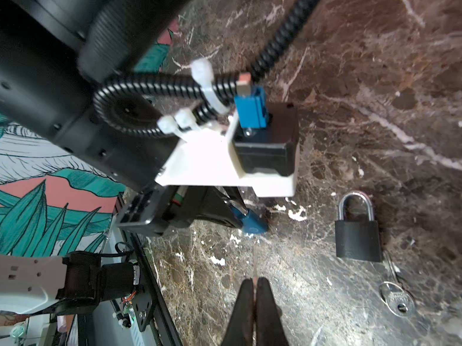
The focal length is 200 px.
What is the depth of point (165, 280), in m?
0.356
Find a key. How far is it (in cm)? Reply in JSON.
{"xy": [398, 300], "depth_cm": 13.8}
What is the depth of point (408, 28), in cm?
16.4
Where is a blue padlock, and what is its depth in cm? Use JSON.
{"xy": [253, 225], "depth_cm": 21.3}
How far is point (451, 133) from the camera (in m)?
0.136
